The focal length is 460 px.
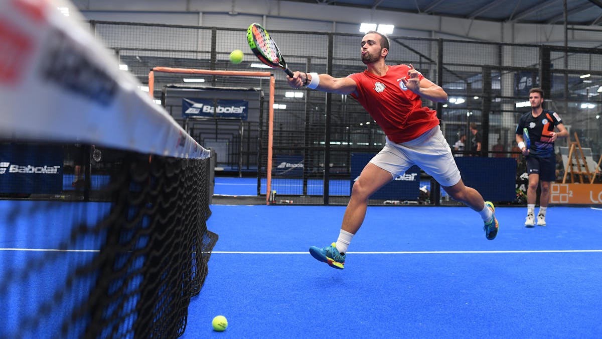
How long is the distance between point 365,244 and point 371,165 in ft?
4.05

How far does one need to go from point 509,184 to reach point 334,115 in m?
3.90

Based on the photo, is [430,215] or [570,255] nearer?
[570,255]

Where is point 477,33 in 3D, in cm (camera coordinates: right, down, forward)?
(846, -650, 2189)

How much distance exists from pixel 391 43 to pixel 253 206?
8.93 metres

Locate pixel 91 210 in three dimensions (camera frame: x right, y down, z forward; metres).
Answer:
(-3.24, 0.64, 7.05)

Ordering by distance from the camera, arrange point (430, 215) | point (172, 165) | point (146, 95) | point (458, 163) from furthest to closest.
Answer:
point (458, 163), point (430, 215), point (172, 165), point (146, 95)

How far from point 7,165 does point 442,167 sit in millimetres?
7041

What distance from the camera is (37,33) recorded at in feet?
1.76

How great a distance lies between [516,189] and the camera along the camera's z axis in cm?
970

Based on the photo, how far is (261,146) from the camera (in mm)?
9438

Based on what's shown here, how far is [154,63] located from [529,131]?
12.1 m

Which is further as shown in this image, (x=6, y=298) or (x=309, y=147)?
(x=309, y=147)

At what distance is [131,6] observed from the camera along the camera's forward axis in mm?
19656

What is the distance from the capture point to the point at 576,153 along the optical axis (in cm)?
991

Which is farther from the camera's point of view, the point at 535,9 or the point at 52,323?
the point at 535,9

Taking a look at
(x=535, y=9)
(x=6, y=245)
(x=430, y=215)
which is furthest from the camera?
(x=535, y=9)

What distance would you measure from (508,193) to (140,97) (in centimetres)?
954

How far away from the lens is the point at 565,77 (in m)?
12.0

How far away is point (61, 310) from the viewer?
2.38 metres

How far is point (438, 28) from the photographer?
21.5m

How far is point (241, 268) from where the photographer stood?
3.54 meters

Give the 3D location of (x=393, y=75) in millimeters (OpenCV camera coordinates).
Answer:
(790, -805, 3895)
